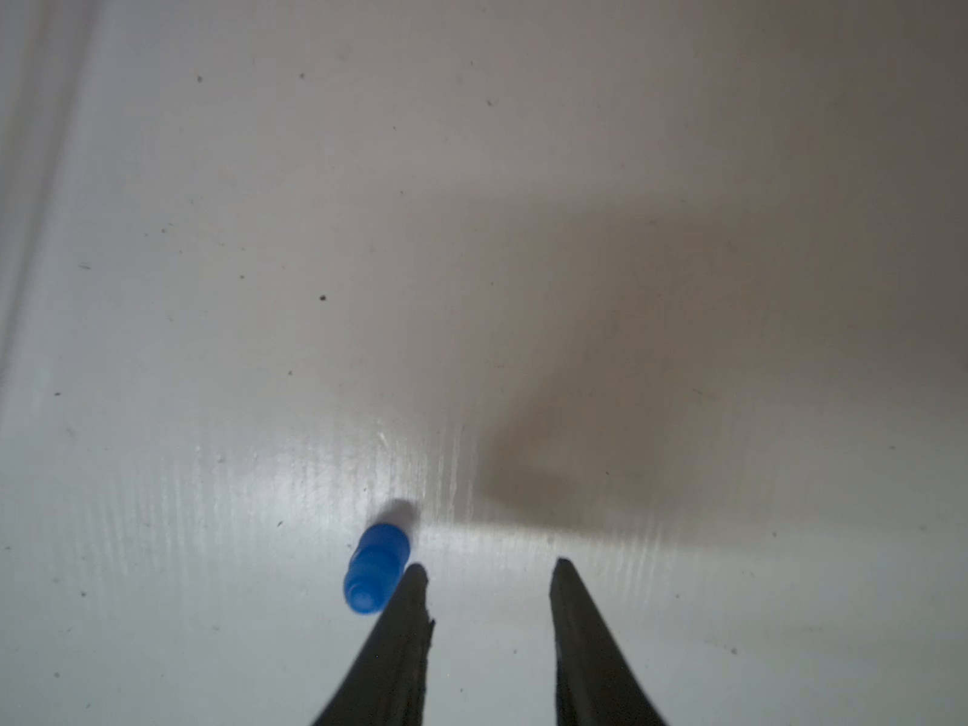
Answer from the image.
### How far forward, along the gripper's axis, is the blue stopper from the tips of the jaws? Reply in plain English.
The blue stopper lies ahead of the gripper tips, along the gripper axis, by 0.012 meters.

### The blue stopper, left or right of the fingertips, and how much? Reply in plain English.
The lateral shift required before the jaws line up with the blue stopper is 0.028 meters left.

